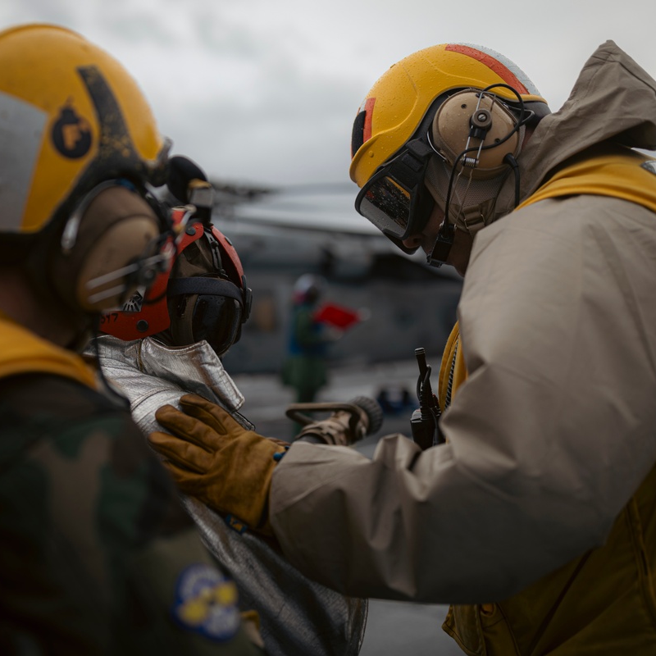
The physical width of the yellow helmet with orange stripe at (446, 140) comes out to 20.4 centimeters.
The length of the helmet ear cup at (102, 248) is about 10.8 centimeters.
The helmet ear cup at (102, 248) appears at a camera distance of 76.4 centimeters.
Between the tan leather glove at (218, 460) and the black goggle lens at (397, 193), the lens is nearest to the tan leather glove.
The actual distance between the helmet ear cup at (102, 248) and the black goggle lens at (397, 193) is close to 53.0 centimeters.
